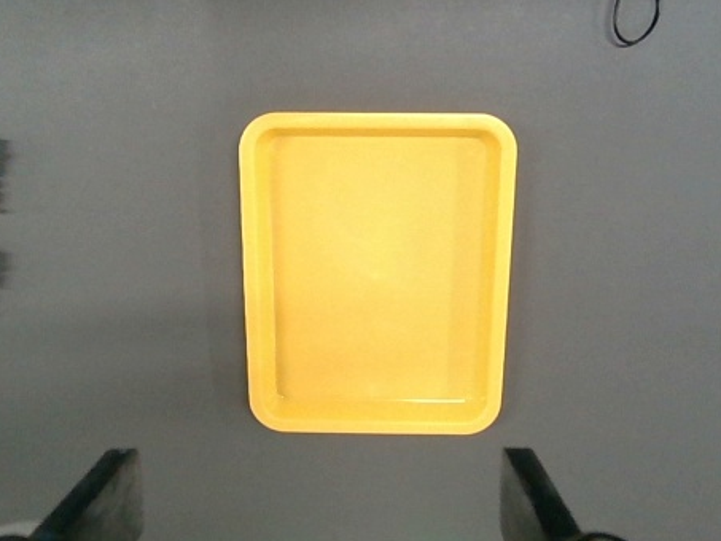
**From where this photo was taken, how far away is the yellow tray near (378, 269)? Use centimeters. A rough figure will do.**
64 centimeters

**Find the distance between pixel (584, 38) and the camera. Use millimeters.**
586 millimeters

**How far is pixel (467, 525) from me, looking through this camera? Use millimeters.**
722 millimeters

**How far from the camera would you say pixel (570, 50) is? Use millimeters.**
589 millimeters

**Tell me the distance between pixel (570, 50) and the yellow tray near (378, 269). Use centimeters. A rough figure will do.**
29 centimeters

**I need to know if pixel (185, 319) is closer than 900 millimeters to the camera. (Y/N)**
Y

